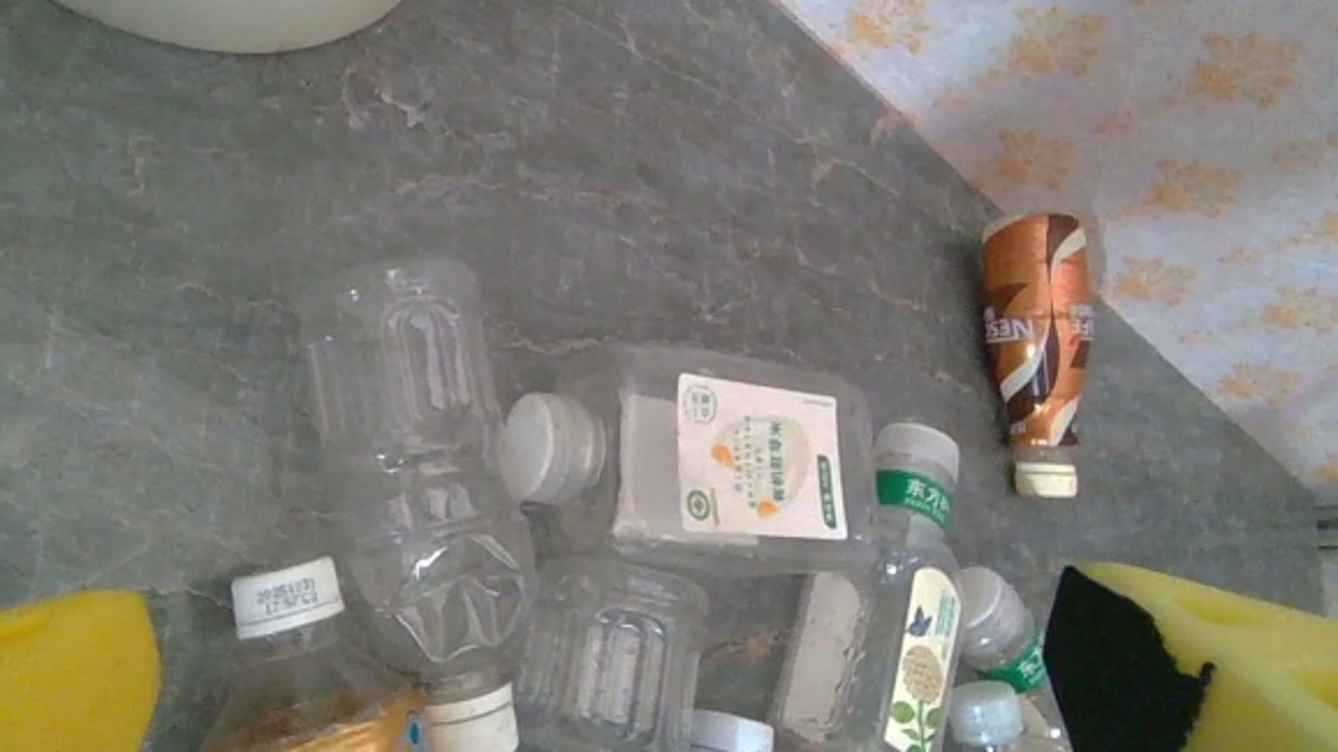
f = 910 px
### What size is the orange label at 1038,276 along its longest edge, in inches? Round it.
Around 5 inches, longest side.

### Could you work out the distance between the green-capped bottle at 871,662 and the orange label at 1038,276, in inches? Round it.
They're about 10 inches apart.

### Work out which of the orange label at 1038,276 and the green-capped bottle at 871,662 is closer to the camera.
The green-capped bottle, I think.

